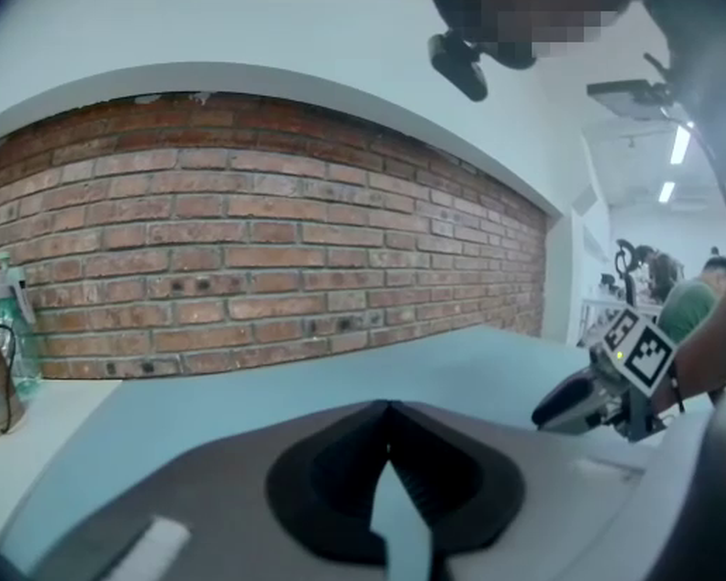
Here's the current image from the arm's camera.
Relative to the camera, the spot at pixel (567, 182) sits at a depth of 100.3 centimeters.
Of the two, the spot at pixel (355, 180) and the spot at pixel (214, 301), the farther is the spot at pixel (355, 180).
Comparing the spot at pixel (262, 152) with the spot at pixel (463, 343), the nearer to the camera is the spot at pixel (262, 152).
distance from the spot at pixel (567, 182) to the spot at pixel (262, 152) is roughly 176.2 centimeters
